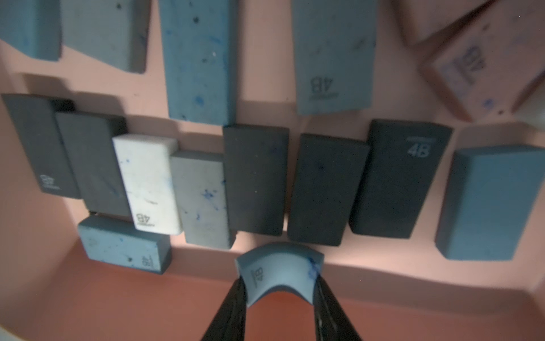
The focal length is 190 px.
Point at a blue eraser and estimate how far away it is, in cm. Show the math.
Position in the image: (197, 24)
Opposite edges: (164, 62), (236, 62)
Size in pixels = 236 - 164 = 72 px
Actual size ≈ 2.5 cm
Depth = focal length * actual size / size in pixels = 190 * 2.5 / 72 = 6.6 cm
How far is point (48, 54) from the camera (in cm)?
7.6
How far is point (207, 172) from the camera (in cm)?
8.1
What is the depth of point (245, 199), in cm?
8.3
